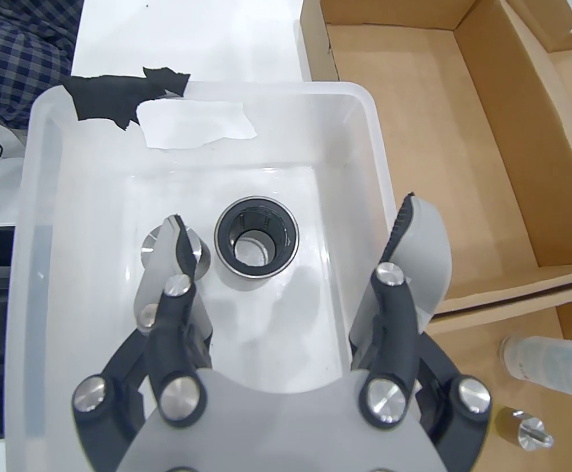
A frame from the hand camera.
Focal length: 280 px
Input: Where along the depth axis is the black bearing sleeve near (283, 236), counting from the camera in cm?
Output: I'd say 17.5 centimeters.
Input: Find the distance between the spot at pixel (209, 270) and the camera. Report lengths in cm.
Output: That's 23.2 centimeters.
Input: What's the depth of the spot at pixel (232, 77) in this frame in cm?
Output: The depth is 26.8 centimeters.
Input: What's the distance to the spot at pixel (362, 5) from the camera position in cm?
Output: Somewhere near 27.2 centimeters.
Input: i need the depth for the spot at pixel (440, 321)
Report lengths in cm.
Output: It's roughly 17.6 centimeters from the lens.
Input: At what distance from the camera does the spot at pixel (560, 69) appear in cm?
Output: The spot at pixel (560, 69) sits about 35.1 centimeters away.
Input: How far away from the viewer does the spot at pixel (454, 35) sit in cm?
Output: Its depth is about 31.2 centimeters.
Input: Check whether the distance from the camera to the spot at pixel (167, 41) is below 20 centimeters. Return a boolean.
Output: false
